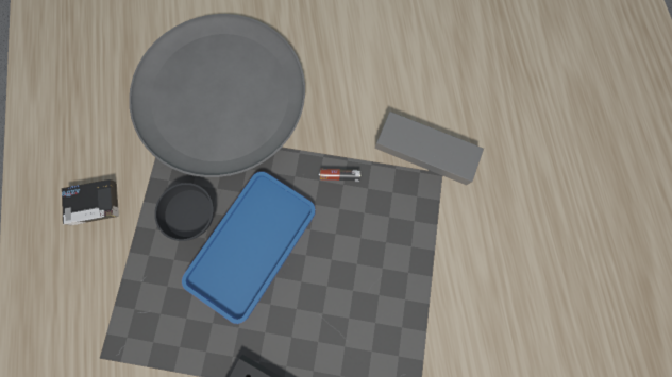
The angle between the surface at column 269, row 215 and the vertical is 90°.
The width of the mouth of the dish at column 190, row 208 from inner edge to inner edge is 65 mm.
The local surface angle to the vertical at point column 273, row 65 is 89°.
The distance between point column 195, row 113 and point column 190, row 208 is 126 mm.
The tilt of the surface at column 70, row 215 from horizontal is 0°.
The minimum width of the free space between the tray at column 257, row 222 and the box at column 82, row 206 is 114 mm.
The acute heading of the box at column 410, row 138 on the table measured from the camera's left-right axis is 23°.
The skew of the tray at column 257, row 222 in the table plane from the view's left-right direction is 58°.
